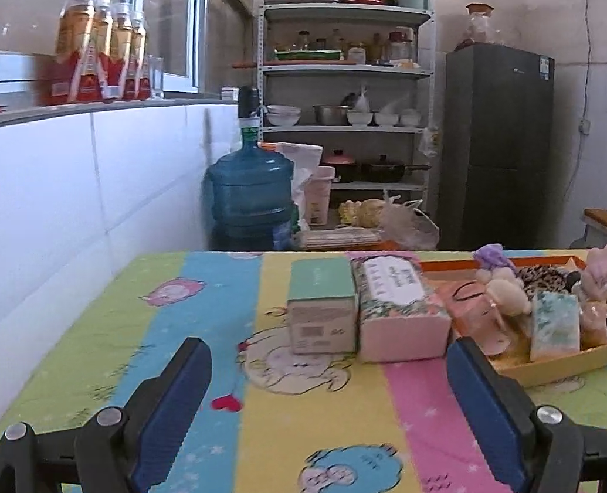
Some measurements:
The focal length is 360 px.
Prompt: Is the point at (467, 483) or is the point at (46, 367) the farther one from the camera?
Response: the point at (46, 367)

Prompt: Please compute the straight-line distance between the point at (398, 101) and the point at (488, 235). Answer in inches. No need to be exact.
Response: approximately 40 in

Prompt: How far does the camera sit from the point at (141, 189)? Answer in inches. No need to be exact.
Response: approximately 25 in

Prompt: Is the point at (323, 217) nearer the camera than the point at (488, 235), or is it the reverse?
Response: the point at (323, 217)

